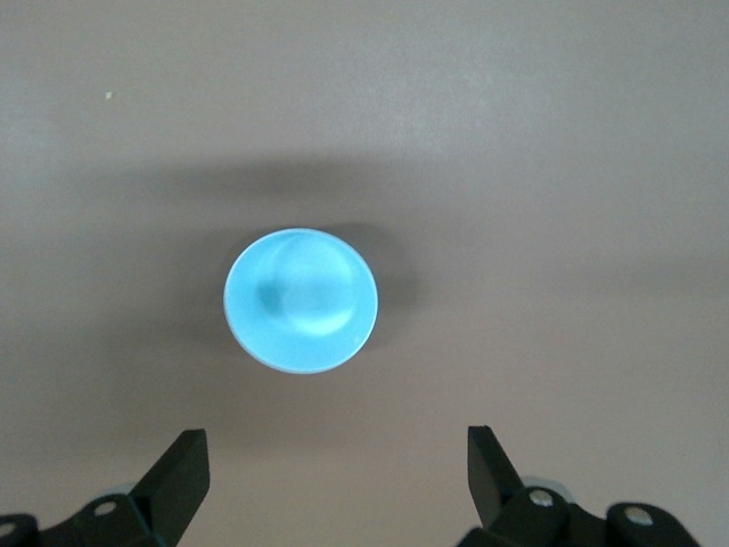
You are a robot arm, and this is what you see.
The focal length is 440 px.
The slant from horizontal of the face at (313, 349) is 71°.
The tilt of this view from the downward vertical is 16°.
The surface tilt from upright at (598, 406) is 90°.
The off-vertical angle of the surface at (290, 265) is 88°.
